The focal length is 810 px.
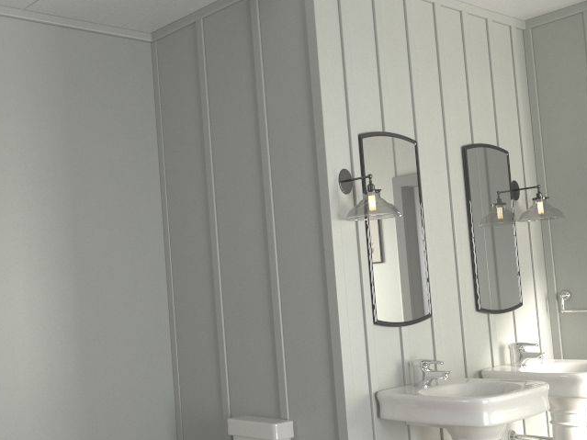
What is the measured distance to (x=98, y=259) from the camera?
13.0ft

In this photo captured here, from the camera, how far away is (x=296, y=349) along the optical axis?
3.59 meters

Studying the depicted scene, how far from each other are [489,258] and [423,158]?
2.25ft

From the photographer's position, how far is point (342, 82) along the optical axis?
3608 mm

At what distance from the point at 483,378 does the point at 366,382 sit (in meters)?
0.59

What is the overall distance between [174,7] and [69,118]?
75 cm

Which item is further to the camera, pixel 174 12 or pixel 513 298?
pixel 513 298

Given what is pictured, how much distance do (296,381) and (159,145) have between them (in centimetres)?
150

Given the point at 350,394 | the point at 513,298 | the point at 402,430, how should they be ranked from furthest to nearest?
the point at 513,298 > the point at 402,430 > the point at 350,394

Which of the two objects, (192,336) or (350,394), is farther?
(192,336)

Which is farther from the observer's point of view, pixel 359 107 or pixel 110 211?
pixel 110 211

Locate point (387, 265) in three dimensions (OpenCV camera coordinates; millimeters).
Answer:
(412, 201, 3662)

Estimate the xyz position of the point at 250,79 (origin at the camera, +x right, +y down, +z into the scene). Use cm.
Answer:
(-20, -66, 381)

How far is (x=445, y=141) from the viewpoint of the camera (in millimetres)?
4118

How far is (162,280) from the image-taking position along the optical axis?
4.22m

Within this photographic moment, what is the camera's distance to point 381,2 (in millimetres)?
3876

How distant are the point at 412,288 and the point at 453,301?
13.6 inches

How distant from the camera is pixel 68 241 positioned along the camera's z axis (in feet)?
12.6

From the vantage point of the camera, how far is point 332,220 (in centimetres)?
345

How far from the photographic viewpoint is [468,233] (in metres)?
4.19

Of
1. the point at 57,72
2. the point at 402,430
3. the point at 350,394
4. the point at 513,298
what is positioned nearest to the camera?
the point at 350,394

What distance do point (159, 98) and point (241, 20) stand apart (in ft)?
2.32

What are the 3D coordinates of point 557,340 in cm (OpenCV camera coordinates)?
(145, 67, 464)
